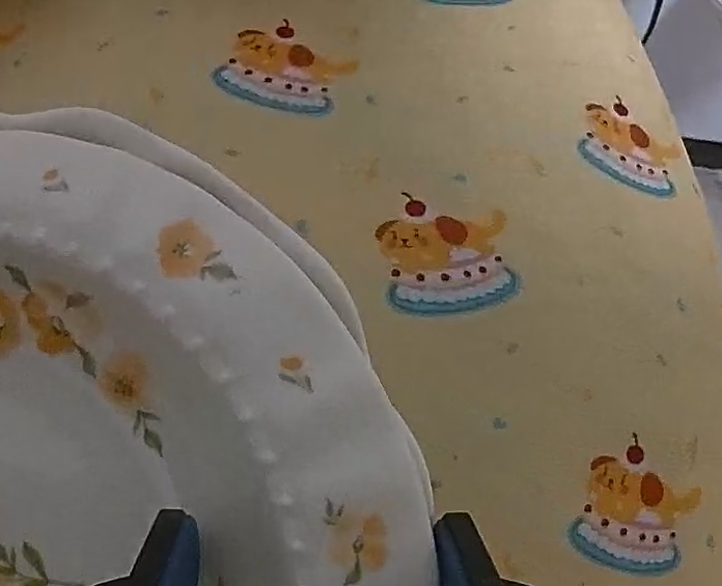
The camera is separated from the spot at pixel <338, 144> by 18.2 cm.
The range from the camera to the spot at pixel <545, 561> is 14.9 cm.
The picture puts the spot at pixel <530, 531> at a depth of 15.1 cm.
